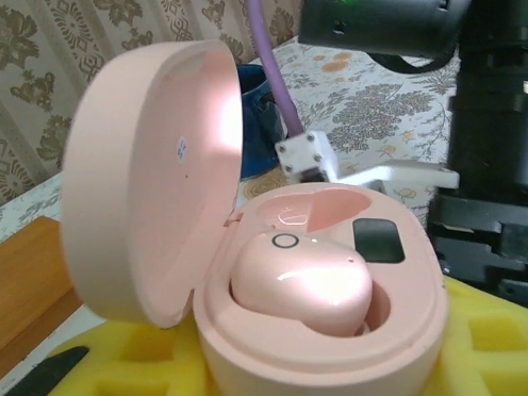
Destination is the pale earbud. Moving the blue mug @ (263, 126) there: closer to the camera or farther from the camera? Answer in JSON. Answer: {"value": "closer"}
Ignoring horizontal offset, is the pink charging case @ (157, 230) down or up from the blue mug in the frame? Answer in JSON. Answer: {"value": "down"}
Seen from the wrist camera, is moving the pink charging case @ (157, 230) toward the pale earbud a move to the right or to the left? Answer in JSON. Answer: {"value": "right"}
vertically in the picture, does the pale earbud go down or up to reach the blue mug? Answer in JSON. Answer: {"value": "up"}
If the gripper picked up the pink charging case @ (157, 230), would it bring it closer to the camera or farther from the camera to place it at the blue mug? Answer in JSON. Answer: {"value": "farther"}
